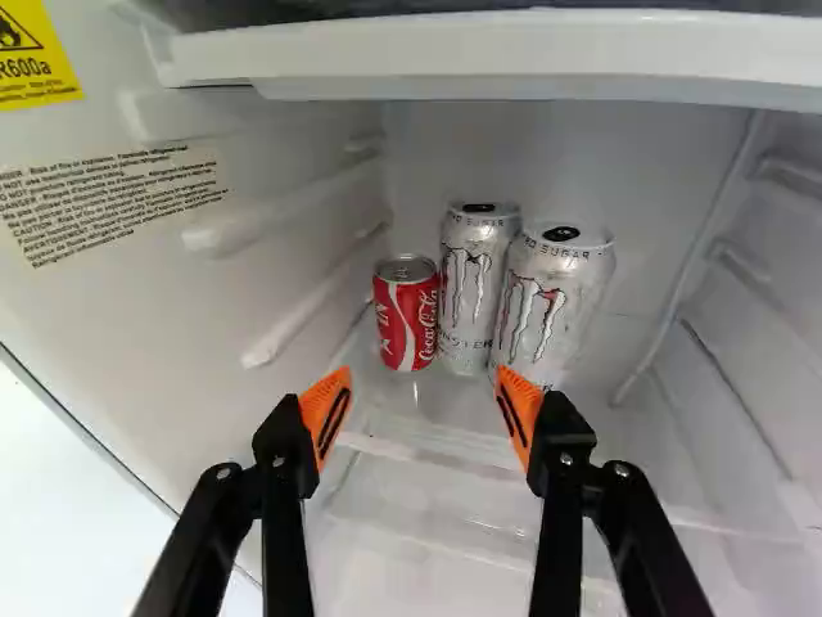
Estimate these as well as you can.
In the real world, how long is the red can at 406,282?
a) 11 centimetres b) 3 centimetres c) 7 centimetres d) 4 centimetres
a
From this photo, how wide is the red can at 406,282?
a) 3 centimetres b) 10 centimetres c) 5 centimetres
c
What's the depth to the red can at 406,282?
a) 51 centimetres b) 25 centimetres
b
